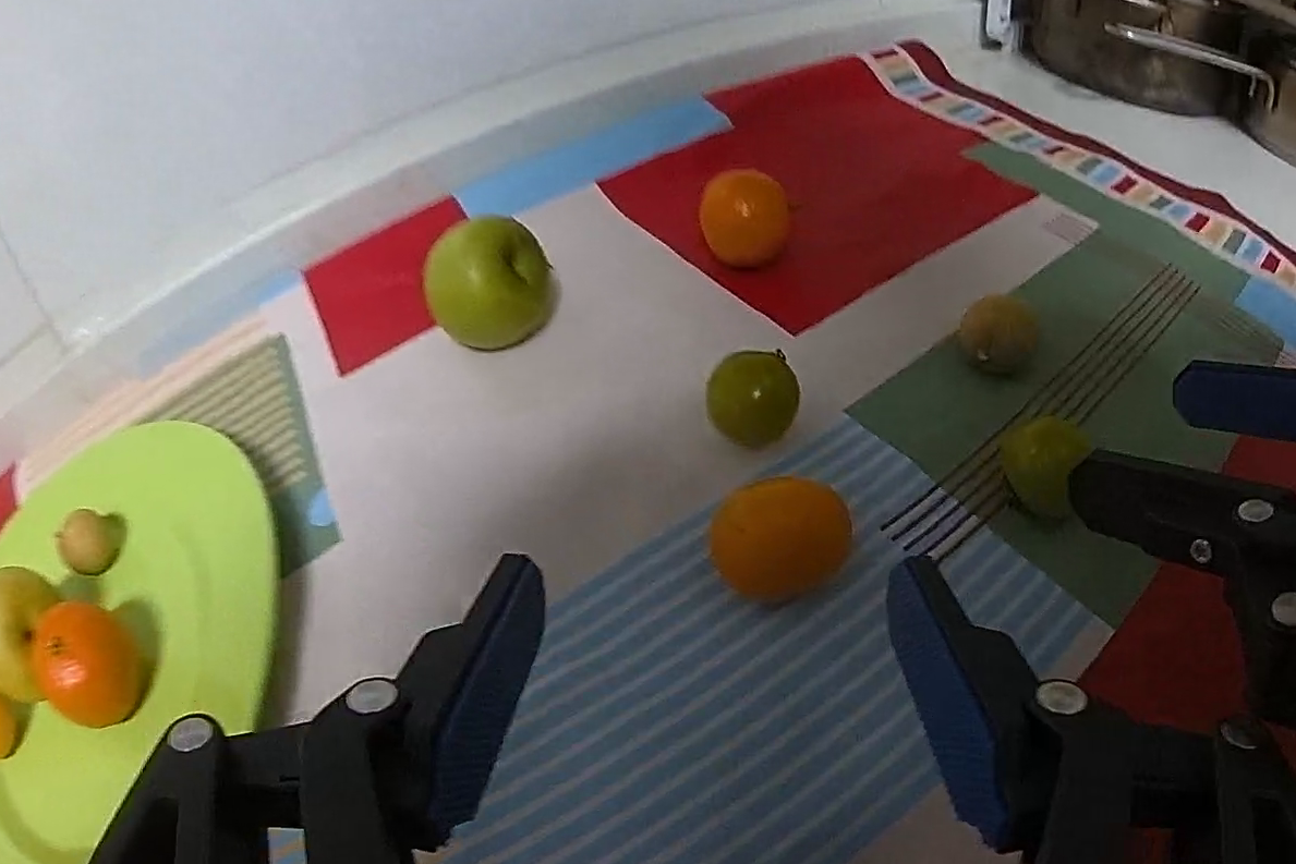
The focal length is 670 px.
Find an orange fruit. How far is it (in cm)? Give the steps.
Pixel: (743, 207)
Opposite edges: (744, 169), (744, 267)
Span in pixels = 267 - 169 = 98 px
True span ≈ 4.0 cm
Depth = focal length · true span / span in pixels = 670 · 4.0 / 98 = 27.3 cm
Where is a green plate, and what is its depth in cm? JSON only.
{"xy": [192, 581], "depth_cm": 16.9}
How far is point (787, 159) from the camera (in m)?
0.337
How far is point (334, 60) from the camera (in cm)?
26.1
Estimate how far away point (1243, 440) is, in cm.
18.8
